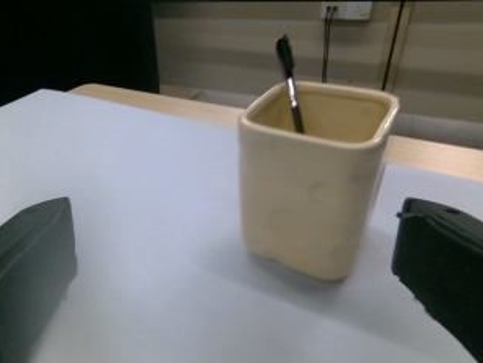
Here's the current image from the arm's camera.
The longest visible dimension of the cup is 12.6 centimetres.
